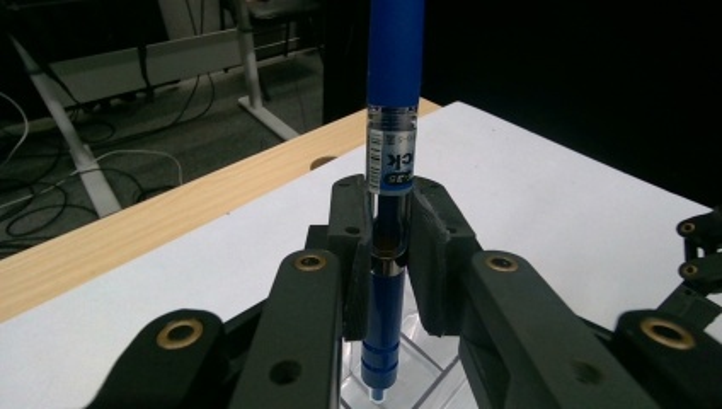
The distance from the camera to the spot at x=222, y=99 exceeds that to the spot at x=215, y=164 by 0.4 metres.
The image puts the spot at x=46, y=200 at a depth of 1.3 metres.
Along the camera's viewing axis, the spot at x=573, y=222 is 0.4 metres out.
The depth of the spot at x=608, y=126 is 0.7 metres.
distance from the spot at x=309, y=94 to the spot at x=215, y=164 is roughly 0.7 metres
